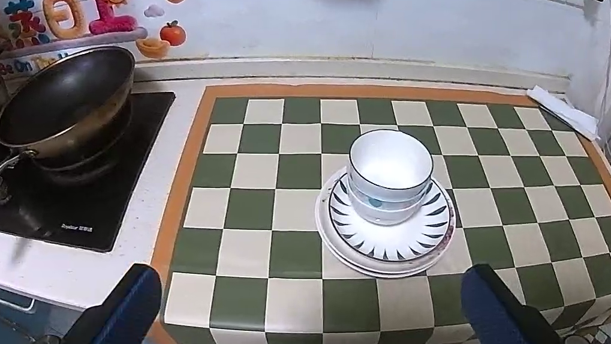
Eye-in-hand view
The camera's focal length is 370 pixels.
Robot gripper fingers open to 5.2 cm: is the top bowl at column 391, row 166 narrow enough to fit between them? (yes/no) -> No
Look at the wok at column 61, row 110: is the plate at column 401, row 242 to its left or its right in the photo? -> Right
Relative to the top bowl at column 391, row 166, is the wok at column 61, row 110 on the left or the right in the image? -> Left
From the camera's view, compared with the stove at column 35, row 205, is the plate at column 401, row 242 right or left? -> Right
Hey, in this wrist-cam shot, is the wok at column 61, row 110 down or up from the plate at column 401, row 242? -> Up
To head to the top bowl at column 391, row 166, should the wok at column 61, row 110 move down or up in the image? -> Down
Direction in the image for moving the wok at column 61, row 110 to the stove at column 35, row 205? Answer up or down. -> Down
